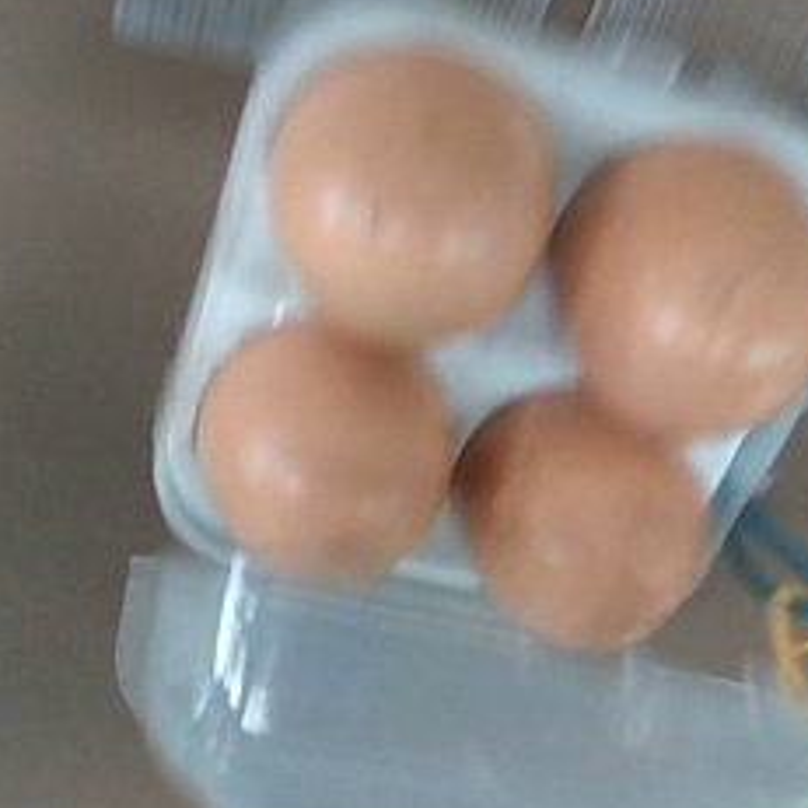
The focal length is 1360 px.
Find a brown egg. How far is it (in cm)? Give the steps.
Position in the image: (410, 194)
Edge pixels: (364, 339), (452, 55)
Apparent size = sqrt((452 - 364)^2 + (339 - 55)^2) = 297 px
Actual size ≈ 4.3 cm
Depth = focal length * actual size / apparent size = 1360 * 4.3 / 297 = 19.7 cm
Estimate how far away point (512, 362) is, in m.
0.224
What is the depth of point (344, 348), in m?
0.214
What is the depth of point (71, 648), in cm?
29.3
